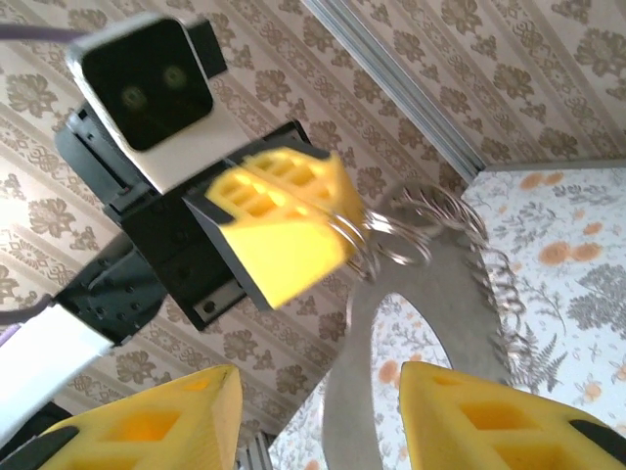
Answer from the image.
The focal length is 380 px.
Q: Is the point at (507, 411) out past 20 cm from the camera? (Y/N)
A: N
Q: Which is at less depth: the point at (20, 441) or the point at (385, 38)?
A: the point at (20, 441)
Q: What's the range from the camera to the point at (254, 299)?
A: 15 cm
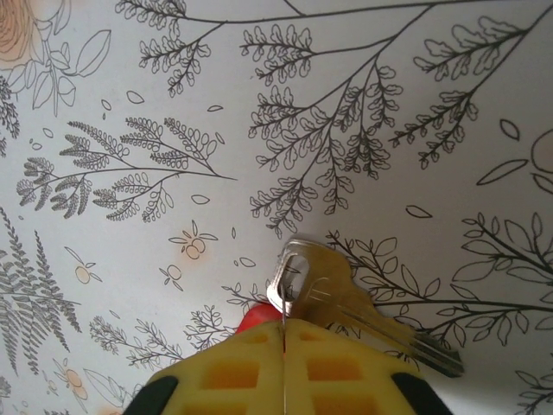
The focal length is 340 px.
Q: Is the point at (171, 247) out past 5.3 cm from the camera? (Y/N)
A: Y
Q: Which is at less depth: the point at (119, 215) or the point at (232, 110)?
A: the point at (232, 110)
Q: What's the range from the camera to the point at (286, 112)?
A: 8 cm
